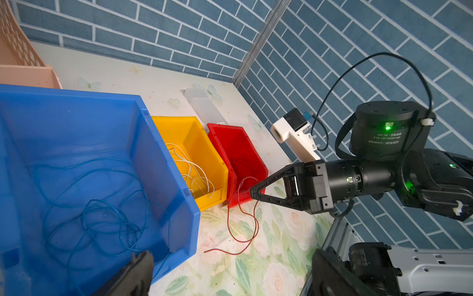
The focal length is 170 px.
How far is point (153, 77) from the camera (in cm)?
48.9
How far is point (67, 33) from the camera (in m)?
0.39
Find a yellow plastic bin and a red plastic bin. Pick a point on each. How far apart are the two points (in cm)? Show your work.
Yellow plastic bin: at (181, 131), depth ≈ 36.5 cm
Red plastic bin: at (229, 138), depth ≈ 45.2 cm
Gap in the image plane ≈ 10.4 cm
Depth gap = 45.2 − 36.5 = 8.7 cm
Distance = √(gap in the image plane² + depth gap²) = √(10.4² + 8.7²) = 13.6 cm
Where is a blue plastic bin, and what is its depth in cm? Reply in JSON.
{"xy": [63, 128], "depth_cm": 22.5}
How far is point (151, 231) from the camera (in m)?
0.27
